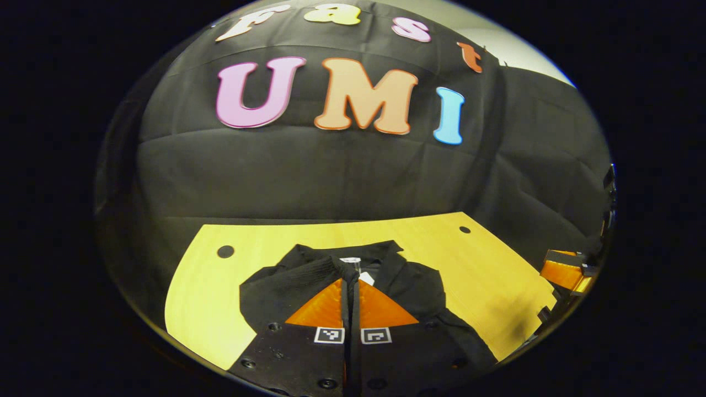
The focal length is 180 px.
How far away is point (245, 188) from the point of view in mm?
497

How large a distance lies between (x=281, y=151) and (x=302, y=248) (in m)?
0.326

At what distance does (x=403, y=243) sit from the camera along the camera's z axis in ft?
1.655

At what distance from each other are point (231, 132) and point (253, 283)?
48.1cm

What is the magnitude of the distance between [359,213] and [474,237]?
47.7cm

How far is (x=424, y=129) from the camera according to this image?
0.558 meters

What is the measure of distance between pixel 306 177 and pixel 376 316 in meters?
0.516

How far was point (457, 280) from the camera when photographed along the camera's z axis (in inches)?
13.91

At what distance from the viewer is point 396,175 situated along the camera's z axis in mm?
617

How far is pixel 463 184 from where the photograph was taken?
2.372 ft

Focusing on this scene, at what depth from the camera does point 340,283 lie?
0.125 m

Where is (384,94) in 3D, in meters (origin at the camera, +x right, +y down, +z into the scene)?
(0.105, -0.391, 0.464)

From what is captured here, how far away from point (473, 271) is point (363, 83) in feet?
2.384

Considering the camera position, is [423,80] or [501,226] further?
[501,226]

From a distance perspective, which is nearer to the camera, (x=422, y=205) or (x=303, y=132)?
(x=303, y=132)

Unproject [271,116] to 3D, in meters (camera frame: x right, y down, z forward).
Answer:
(-0.243, -0.286, 0.425)

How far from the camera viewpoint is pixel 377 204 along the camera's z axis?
0.654 m

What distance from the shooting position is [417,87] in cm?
47.4

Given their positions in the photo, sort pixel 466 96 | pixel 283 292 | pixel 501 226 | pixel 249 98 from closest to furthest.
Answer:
pixel 283 292 → pixel 249 98 → pixel 466 96 → pixel 501 226

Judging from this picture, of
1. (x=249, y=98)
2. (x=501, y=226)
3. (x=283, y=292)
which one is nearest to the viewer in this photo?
(x=283, y=292)

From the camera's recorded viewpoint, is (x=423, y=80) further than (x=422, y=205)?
No

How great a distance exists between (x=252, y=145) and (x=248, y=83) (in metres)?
0.251

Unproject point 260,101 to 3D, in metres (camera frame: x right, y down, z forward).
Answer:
(-0.280, -0.344, 0.396)
